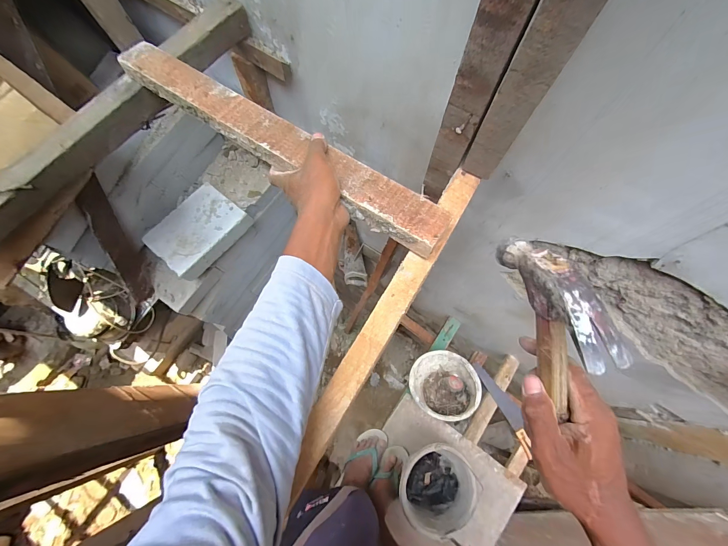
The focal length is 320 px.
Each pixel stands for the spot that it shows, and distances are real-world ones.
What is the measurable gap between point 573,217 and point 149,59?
74.0 centimetres

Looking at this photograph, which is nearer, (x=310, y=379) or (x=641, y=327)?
(x=310, y=379)

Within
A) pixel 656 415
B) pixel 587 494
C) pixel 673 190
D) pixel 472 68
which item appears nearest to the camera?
pixel 587 494

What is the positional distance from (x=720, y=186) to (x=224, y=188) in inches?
49.02

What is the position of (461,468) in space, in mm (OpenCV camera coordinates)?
(325, 653, 1073)

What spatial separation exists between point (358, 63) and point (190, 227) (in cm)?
76.5

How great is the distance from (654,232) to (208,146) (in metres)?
1.270

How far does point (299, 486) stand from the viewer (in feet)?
1.081

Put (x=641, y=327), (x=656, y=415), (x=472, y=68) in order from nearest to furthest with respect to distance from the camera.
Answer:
1. (x=472, y=68)
2. (x=641, y=327)
3. (x=656, y=415)

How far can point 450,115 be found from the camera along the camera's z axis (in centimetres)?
38.2

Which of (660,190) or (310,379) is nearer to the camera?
(310,379)

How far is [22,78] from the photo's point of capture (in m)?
0.576

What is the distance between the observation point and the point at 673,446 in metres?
1.117

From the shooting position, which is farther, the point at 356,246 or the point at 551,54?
the point at 356,246

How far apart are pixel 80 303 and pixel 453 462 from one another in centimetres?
176.2

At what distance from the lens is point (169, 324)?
2117 millimetres

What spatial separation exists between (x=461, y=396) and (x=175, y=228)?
3.832 feet

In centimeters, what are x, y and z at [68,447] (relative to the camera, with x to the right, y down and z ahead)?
(-104.7, 61.6, 113.7)

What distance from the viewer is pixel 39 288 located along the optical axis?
1536 mm

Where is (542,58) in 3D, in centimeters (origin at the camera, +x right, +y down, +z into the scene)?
(15.3, -18.4, 27.4)

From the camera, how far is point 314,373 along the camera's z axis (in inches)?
12.08

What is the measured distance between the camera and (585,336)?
0.208 metres

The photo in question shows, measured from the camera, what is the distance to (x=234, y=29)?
60.7 centimetres
